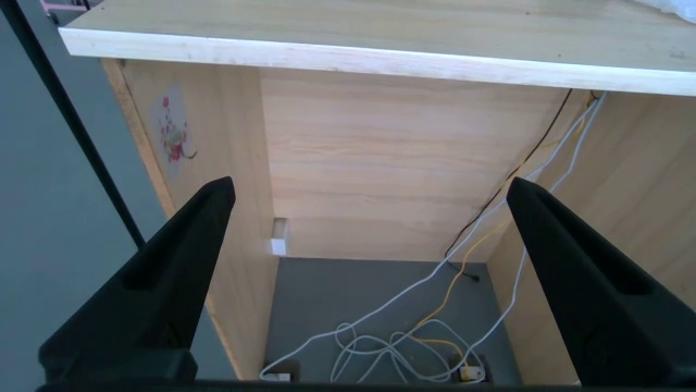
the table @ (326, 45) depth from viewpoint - 23 cm.
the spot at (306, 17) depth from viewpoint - 27 cm.
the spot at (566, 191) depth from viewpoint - 90 cm.
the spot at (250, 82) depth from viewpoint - 69 cm.
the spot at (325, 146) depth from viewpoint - 91 cm.
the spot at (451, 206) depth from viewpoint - 108 cm.
